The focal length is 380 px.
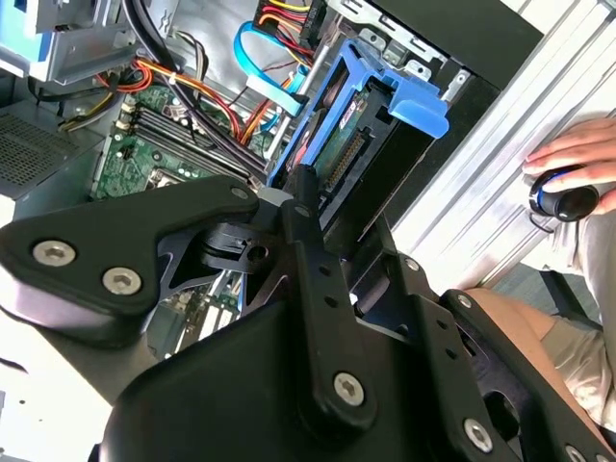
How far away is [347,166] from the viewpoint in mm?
134

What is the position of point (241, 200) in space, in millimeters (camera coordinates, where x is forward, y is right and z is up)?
(107, -19, 8)

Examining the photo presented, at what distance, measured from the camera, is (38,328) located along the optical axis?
0.062 m

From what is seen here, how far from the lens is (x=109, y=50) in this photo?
309mm

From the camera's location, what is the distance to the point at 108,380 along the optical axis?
6.1 centimetres

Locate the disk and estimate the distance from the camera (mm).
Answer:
(358,105), 132 mm

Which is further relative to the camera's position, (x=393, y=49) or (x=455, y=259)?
(x=455, y=259)

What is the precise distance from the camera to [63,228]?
2.77 inches

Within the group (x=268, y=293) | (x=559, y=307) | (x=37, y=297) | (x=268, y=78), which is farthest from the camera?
(x=559, y=307)

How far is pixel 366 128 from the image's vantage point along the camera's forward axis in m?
0.128

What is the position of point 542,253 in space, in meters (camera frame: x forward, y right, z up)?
(0.760, 0.473, -0.050)

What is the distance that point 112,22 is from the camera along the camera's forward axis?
0.287 m

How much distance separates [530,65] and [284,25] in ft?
0.941

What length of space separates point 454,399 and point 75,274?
7.3cm

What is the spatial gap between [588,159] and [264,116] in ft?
1.083

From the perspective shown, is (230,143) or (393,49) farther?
(230,143)

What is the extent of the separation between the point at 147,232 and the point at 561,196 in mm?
448

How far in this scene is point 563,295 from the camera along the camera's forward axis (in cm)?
83.0
